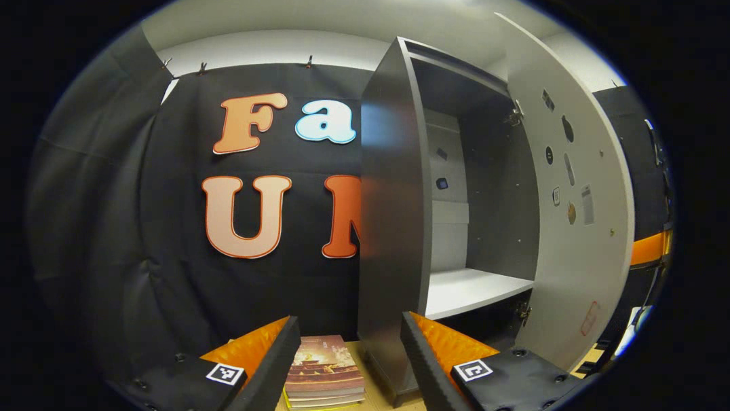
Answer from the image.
(1) How far does the camera sit from the grey cabinet at (392,243)?
Solution: 38.6 centimetres
(2) I want to know how far the grey cabinet at (392,243) is from pixel (423,129).
Solution: 22.8 centimetres
(3) Pixel (303,267) to pixel (427,333), how far?
Solution: 59.4 centimetres
(4) How far away from the viewer does pixel (324,345) sit?
Solution: 44.8 centimetres
(5) Check which of pixel (431,306) and pixel (427,333) is farther from the camera.
Solution: Pixel (431,306)
(6) the camera and pixel (423,129) more than 72 centimetres apart? Yes or no?
Solution: No
(7) what depth is pixel (412,79) at
Solution: 32.3 centimetres
(8) Depth to pixel (303,267), please.
Solution: 63.8 centimetres
